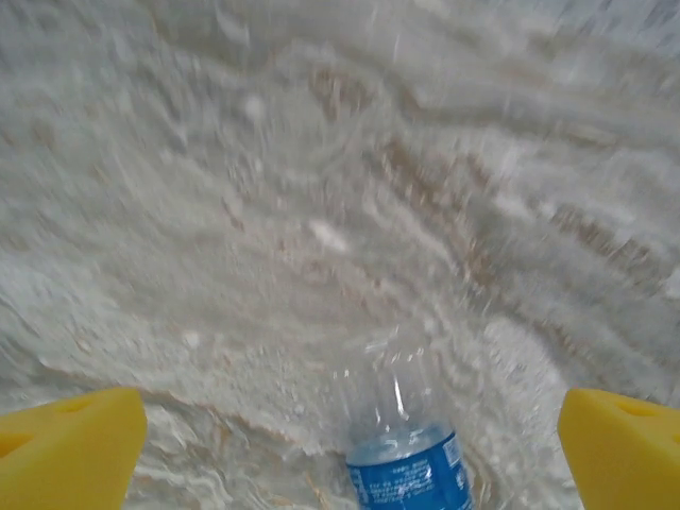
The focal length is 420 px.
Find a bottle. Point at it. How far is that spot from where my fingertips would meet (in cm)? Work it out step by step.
Where the fingertips would meet: at (351, 412), depth ≈ 9.3 cm
Bottle: at (409, 468), depth ≈ 22.2 cm
Forward = object depth - fingertip depth = 22.2 - 9.3 = 12.9 cm
Right of the fingertips ≈ 3.3 cm
Down from the fingertips ≈ 7.9 cm
Straight-line distance = sqrt(forward^2 + right^2 + down^2) = sqrt(12.9^2 + 3.3^2 + 7.9^2) = 15.5 cm
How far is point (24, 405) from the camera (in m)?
0.239
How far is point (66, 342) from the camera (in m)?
0.250
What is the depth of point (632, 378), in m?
0.328
